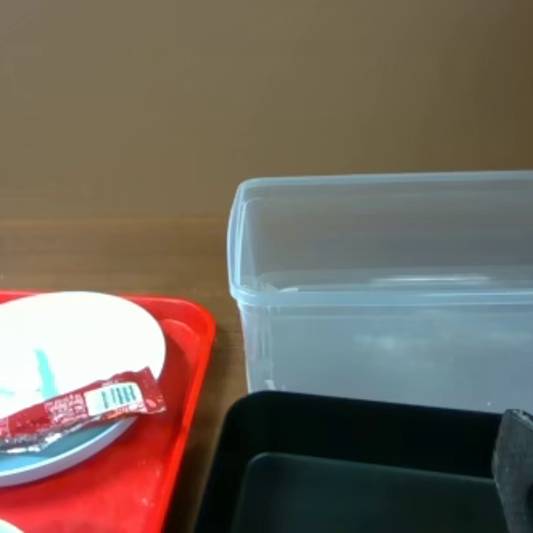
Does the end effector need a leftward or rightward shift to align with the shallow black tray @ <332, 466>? right
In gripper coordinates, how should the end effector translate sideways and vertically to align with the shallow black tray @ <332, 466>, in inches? 2.0 in to the right, then 6.7 in down
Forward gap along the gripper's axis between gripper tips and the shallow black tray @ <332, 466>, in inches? 5.8 in
